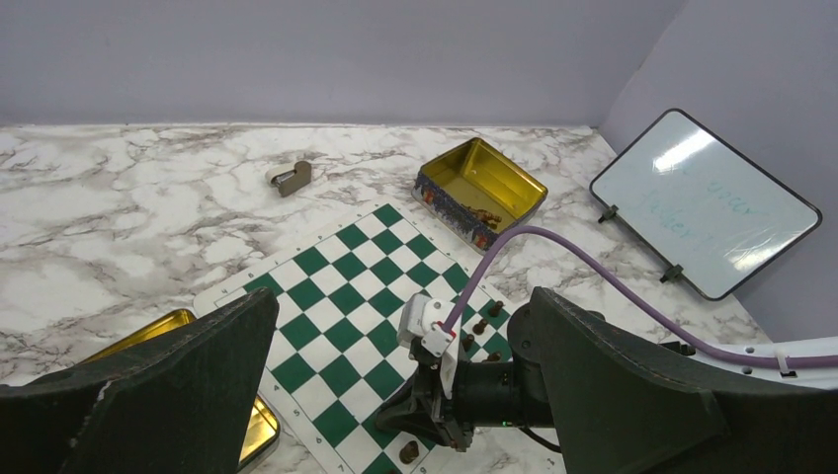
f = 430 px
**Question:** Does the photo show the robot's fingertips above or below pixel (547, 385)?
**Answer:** above

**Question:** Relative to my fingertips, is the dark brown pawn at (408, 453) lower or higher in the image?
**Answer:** lower

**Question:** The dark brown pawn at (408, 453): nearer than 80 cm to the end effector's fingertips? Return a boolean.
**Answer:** true

